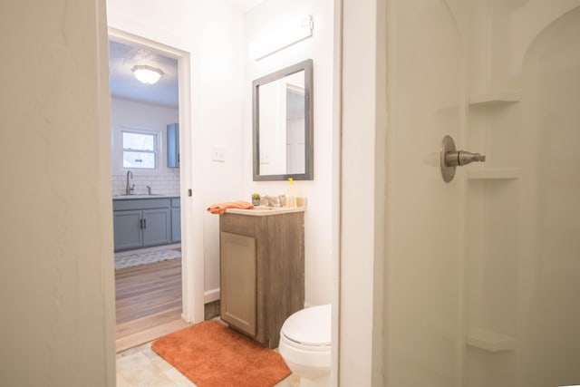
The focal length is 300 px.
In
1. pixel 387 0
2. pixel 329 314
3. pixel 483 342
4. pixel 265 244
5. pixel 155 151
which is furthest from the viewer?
pixel 155 151

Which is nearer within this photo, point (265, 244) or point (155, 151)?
point (265, 244)

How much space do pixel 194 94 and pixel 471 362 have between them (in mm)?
2261

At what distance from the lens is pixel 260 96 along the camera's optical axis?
2465mm

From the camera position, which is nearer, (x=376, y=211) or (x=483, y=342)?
(x=376, y=211)

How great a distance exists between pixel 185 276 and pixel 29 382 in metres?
2.15

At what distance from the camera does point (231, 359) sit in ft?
5.84

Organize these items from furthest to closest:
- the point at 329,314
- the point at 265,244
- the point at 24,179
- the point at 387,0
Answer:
1. the point at 265,244
2. the point at 329,314
3. the point at 387,0
4. the point at 24,179

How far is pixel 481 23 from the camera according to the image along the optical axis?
1.12 m

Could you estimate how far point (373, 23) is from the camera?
0.65 metres

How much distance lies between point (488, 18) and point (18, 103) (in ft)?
4.58

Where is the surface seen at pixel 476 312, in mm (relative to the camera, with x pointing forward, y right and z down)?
(1175, 726, 463)

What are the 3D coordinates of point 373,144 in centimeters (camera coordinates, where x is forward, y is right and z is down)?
(65, 18, -11)

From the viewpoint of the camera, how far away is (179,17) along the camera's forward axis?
85.9 inches

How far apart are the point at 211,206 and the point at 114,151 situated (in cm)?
343

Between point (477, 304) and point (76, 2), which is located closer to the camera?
point (76, 2)

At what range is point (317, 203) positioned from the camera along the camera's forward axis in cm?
211

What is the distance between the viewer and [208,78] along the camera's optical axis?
237 cm

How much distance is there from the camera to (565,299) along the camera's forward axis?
109 cm

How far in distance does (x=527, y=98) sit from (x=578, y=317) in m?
0.80

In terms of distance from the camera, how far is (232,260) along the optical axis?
2086mm

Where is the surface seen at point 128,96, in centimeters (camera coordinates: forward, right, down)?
(475, -255, -153)

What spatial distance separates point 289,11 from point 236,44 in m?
0.56
